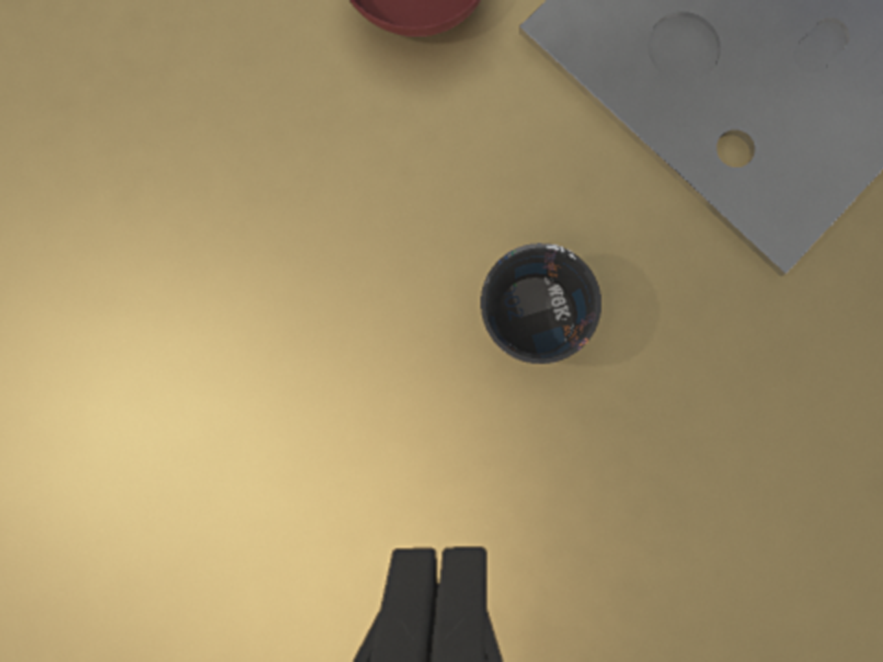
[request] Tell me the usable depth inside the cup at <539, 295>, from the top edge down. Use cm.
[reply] 5 centimeters
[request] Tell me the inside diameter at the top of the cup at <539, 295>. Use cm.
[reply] 5 centimeters
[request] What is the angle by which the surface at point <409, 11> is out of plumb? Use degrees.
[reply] 90°
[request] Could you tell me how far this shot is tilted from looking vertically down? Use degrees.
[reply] 7°
